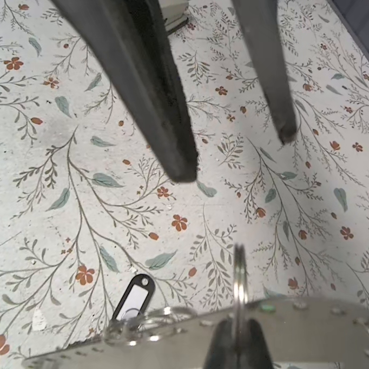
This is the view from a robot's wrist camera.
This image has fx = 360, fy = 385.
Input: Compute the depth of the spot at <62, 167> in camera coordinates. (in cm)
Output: about 38.6cm
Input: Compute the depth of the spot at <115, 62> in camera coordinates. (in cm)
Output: about 7.9cm
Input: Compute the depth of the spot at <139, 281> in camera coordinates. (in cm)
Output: about 34.6cm
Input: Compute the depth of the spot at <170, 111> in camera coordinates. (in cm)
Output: about 8.7cm
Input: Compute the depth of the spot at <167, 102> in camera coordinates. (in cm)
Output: about 8.9cm
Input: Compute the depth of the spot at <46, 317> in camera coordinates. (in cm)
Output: about 32.1cm
